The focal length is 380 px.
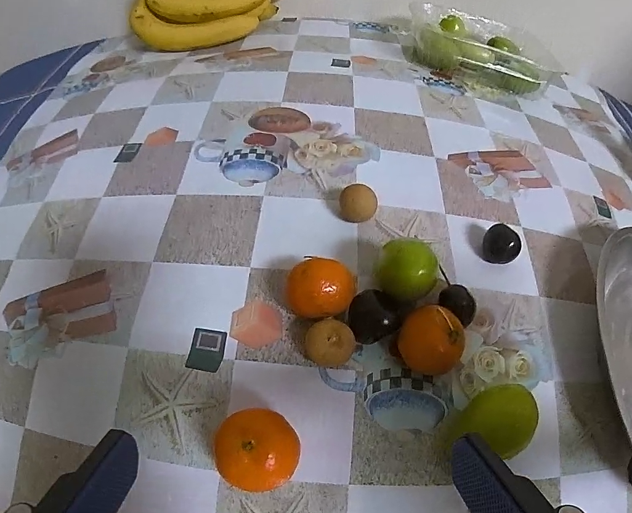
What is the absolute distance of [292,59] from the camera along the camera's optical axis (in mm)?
396

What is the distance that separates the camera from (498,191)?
0.960ft

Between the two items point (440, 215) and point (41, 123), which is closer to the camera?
point (440, 215)

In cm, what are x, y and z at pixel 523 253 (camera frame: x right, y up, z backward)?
(15.8, 0.8, -25.9)

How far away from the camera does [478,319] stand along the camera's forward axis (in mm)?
225

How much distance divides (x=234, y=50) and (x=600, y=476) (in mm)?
551

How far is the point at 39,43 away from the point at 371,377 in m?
0.747

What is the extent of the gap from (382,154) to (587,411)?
248 mm

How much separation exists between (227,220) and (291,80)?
0.195 metres

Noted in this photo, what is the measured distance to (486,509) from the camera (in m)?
0.076

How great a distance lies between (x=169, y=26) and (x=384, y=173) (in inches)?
13.95

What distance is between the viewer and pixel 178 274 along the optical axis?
0.764 feet

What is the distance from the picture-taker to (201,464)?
0.168 m

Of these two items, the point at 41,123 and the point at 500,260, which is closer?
the point at 500,260

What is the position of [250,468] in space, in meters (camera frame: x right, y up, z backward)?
(-0.028, -0.091, -0.143)

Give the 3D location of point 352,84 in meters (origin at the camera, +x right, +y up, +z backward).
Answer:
(0.039, 0.182, -0.367)

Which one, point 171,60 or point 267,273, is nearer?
point 267,273

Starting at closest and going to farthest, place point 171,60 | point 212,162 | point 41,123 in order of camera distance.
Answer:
point 212,162, point 41,123, point 171,60

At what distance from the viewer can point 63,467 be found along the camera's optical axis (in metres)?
0.157

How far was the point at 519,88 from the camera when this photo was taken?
15.39 inches

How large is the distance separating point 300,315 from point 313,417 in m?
0.061

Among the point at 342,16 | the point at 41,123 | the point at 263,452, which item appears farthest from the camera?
the point at 342,16

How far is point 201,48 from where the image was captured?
1.391ft
